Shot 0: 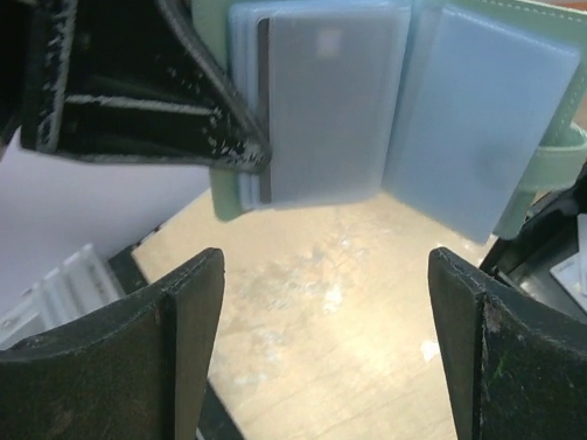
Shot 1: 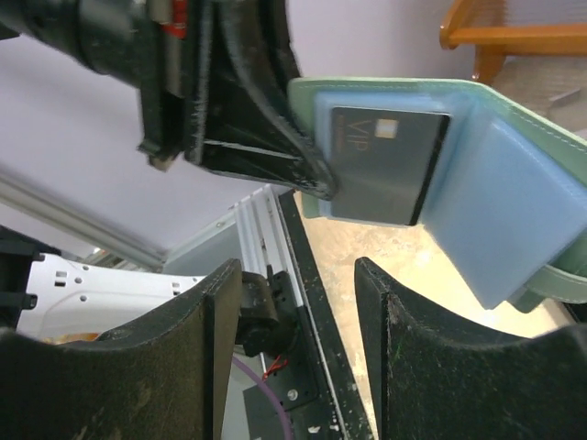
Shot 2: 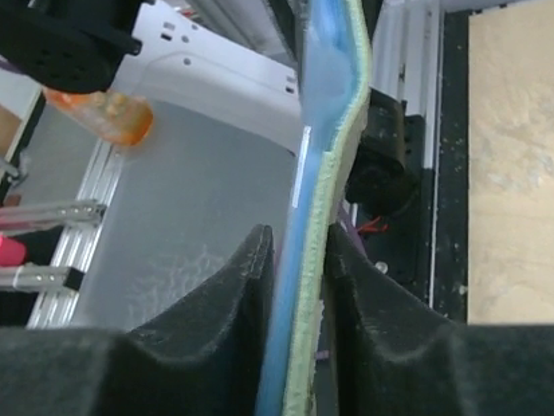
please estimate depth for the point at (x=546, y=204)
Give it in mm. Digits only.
491

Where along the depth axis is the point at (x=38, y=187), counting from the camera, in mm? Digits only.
2528

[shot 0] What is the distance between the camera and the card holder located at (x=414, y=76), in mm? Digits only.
179

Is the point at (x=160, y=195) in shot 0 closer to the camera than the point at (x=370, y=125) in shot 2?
Nope

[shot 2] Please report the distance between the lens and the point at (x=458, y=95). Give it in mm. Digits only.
605

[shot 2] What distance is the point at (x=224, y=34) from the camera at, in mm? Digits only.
772

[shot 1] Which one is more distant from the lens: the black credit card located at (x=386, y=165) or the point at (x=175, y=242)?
point at (x=175, y=242)

